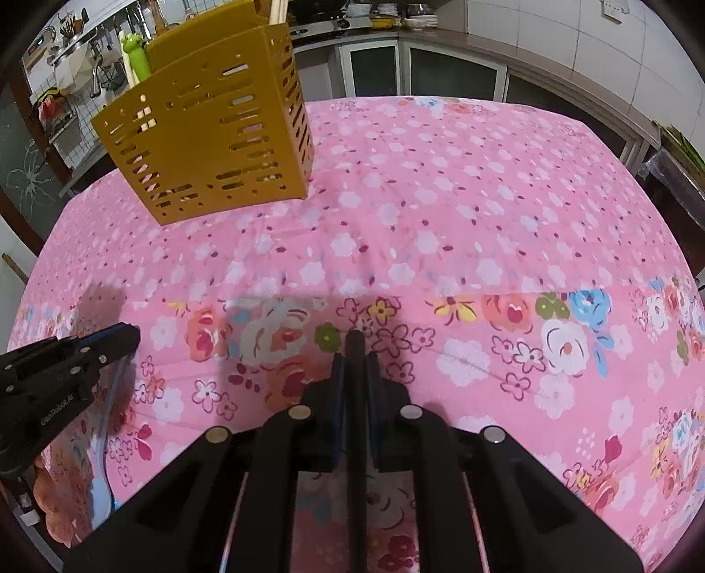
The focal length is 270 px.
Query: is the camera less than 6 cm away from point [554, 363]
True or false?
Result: false
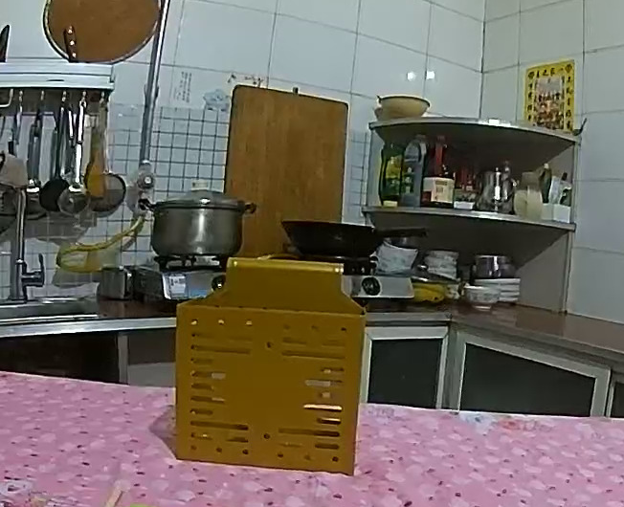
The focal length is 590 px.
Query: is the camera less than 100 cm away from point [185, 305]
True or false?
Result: true
